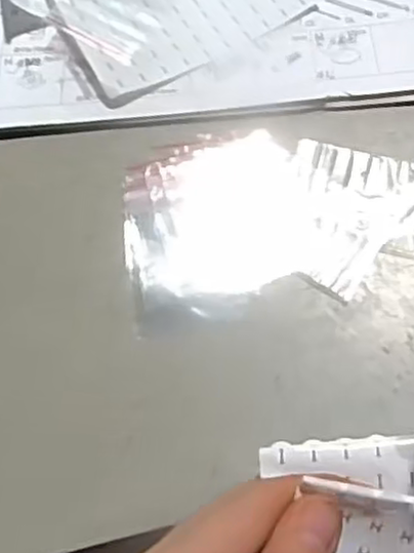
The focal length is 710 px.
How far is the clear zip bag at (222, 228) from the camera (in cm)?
32.4
